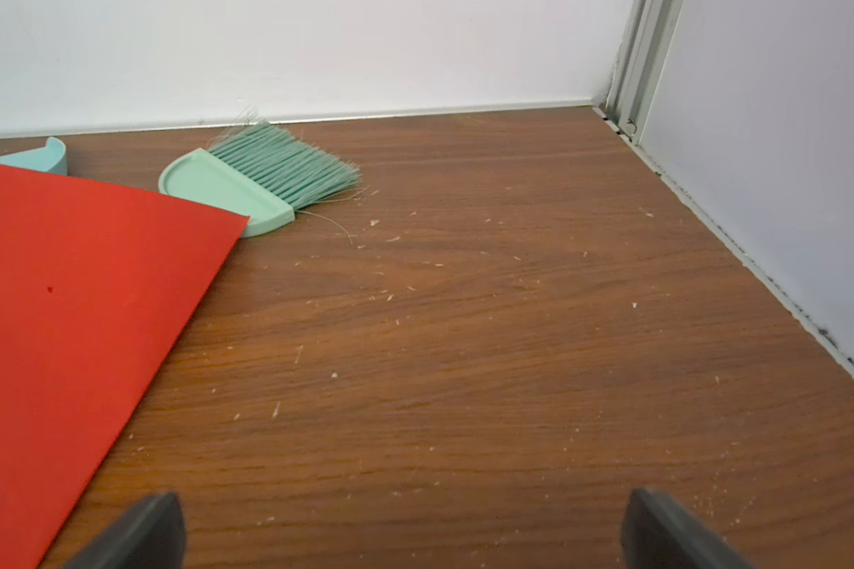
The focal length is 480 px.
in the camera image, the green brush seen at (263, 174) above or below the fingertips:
Above
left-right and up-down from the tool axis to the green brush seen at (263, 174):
Left: 97 mm, then down: 32 mm
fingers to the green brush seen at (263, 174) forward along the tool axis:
297 mm
